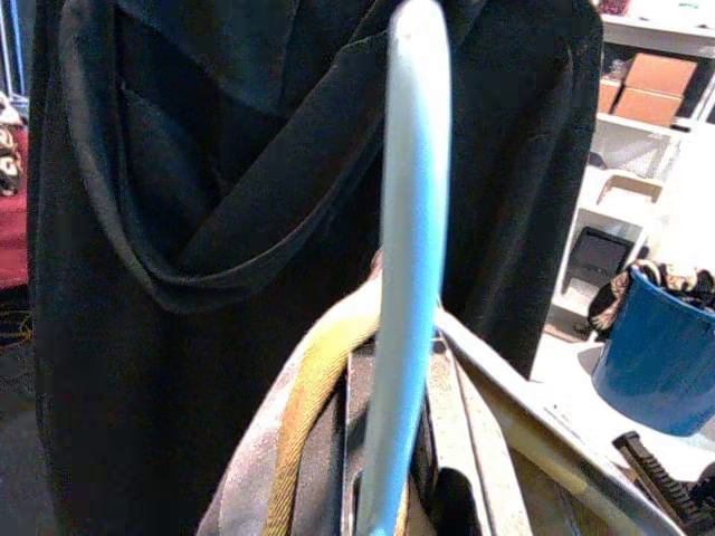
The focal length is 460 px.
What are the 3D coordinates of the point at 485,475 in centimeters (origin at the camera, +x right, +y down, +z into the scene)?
(1.9, 3.1, 6.5)

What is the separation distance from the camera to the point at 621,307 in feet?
3.296

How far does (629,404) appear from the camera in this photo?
3.265ft

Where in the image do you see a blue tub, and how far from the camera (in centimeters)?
(659, 352), 97.3 centimeters

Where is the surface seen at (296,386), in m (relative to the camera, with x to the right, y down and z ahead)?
(-0.010, 0.022, 0.080)

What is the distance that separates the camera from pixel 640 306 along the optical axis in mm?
983

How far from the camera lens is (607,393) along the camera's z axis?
39.64 inches

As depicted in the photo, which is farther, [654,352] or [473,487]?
[654,352]

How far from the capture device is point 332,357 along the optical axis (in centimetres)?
8.4

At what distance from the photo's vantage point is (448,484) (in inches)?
2.64

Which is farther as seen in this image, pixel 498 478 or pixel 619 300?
pixel 619 300

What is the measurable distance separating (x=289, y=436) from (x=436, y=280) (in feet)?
0.122

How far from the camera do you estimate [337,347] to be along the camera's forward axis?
0.085 m

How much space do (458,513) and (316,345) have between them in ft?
0.123

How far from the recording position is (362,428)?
0.072 metres

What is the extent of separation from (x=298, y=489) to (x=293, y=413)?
14mm

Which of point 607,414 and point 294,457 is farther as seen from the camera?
point 607,414
